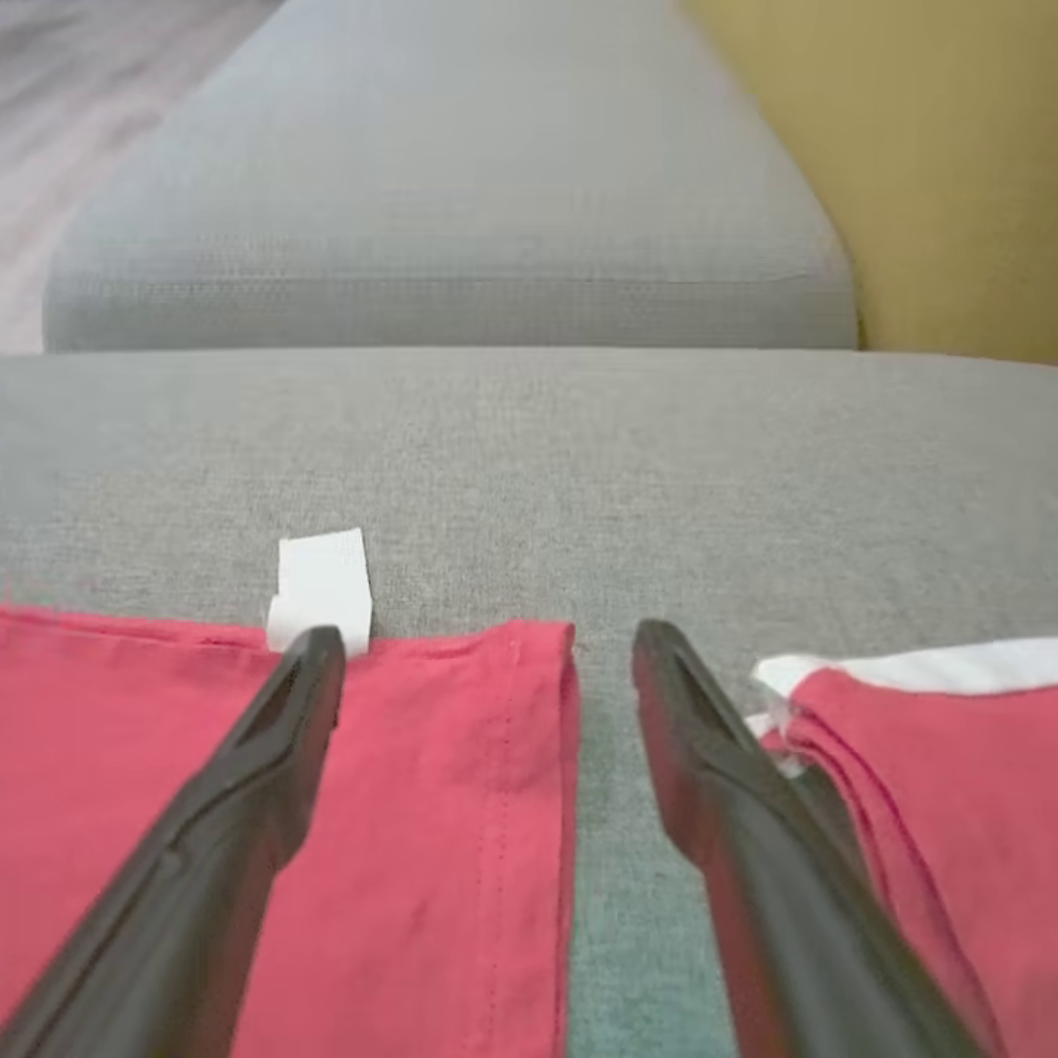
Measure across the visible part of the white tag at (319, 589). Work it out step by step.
Physical size ~ 2.7 cm
Opposite edges: (276, 587), (371, 593)
Apparent size = sqrt((371 - 276)**2 + (593 - 587)**2) = 95 px
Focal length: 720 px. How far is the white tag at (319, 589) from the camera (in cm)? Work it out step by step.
Distance from the camera = focal length * physical size / apparent size = 720 * 2.7 / 95 = 20.5 cm
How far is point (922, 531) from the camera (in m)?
0.233
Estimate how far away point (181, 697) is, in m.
0.180
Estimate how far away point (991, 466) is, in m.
0.262
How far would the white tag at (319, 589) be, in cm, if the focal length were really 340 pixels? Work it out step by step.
Distance from the camera = focal length * physical size / apparent size = 340 * 2.7 / 95 = 9.7 cm
